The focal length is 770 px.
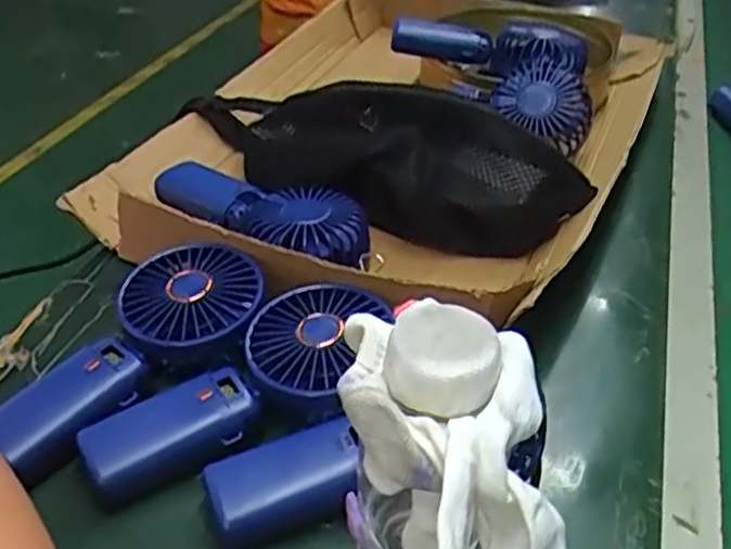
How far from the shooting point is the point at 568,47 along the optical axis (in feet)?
2.123

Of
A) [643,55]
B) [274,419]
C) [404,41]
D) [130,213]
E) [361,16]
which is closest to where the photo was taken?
[274,419]

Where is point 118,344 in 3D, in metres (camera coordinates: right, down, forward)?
(-0.143, 0.040, 0.443)

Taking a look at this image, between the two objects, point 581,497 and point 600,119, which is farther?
point 600,119

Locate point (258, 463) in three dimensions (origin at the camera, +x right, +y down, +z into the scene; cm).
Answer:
(-5.4, 9.5, 38.5)

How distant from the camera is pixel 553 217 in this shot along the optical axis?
0.586 metres

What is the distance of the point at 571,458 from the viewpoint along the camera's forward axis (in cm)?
42.4

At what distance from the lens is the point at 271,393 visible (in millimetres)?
425

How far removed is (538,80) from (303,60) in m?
0.317

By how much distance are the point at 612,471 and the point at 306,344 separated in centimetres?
18.3

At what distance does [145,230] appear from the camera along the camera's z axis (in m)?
0.518

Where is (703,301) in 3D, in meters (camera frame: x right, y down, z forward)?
(0.247, 0.019, 0.560)

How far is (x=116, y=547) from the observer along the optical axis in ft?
1.254

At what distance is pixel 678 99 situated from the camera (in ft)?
2.712

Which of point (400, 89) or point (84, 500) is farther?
point (400, 89)

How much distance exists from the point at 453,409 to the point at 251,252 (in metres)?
0.235

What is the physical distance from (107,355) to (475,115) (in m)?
0.305

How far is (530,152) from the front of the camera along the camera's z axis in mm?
540

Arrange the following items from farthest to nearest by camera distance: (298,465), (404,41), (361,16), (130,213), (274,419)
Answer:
1. (361,16)
2. (404,41)
3. (130,213)
4. (274,419)
5. (298,465)

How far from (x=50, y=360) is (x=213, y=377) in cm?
11.9

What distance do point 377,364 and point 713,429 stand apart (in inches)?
10.13

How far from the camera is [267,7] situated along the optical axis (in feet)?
4.402
